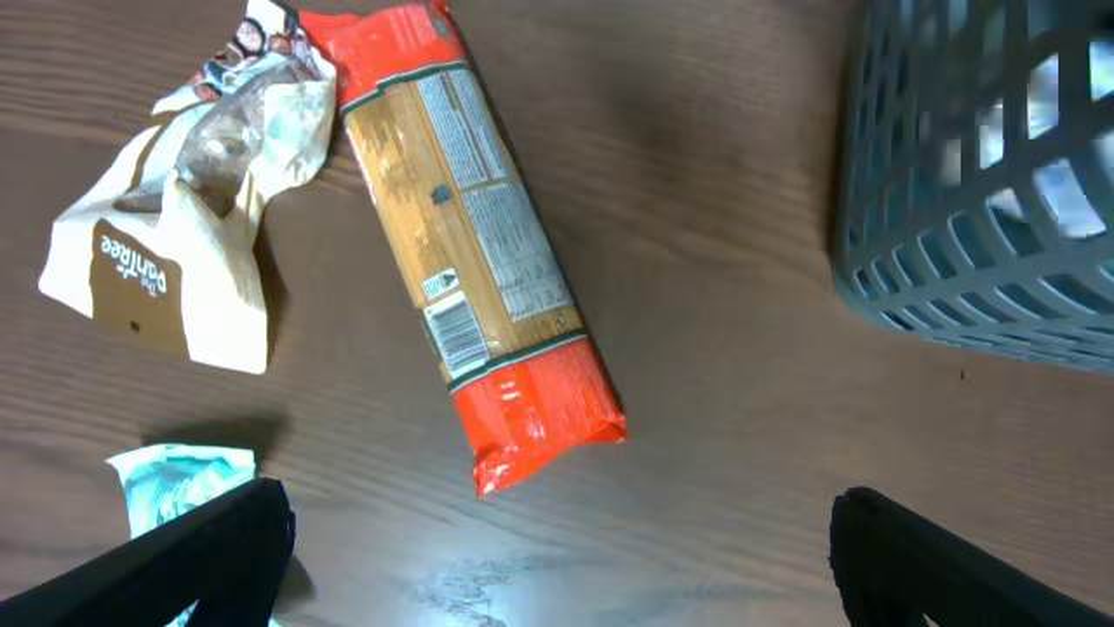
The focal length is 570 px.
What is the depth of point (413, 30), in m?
0.341
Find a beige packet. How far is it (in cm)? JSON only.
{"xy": [174, 227], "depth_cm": 29.6}
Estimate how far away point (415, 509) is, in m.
0.325
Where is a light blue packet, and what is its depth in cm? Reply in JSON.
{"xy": [174, 485], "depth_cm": 28.3}
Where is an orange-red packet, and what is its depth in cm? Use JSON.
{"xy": [470, 262], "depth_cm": 31.7}
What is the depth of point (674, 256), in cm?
35.4
